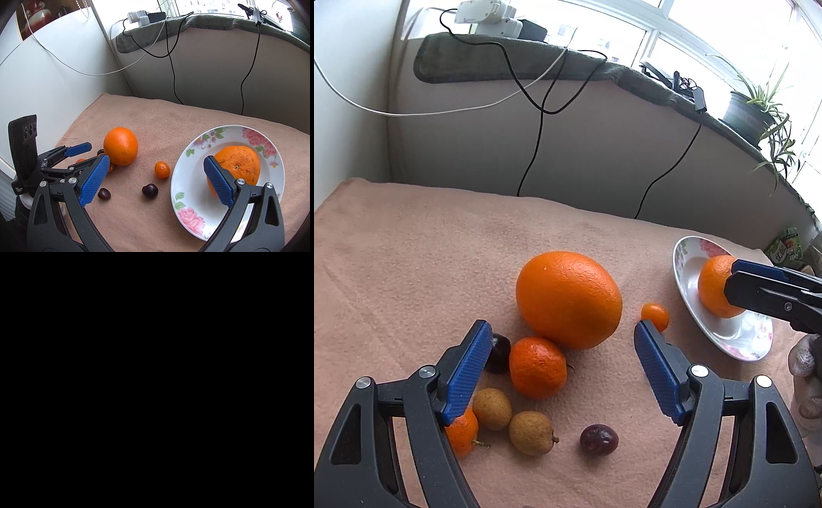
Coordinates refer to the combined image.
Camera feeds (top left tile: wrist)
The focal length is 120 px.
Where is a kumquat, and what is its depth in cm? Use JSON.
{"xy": [162, 169], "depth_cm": 17.2}
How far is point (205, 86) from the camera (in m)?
0.352
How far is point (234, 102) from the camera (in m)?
0.327
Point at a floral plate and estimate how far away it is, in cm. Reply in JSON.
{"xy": [178, 186], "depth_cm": 14.2}
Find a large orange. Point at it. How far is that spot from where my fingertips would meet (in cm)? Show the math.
Where the fingertips would meet: at (156, 155), depth: about 12.9 cm
Large orange: at (120, 145), depth: about 18.4 cm
Forward = object depth - fingertip depth = 18.4 - 12.9 = 5.5 cm
Right of the fingertips: about -5.7 cm
Down from the fingertips: about 0.1 cm
Distance = sqrt(forward^2 + right^2 + down^2) = sqrt(5.5^2 + (-5.7)^2 + 0.1^2) = 7.9 cm
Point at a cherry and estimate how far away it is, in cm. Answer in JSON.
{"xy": [149, 190], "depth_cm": 15.6}
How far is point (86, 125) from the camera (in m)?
0.345
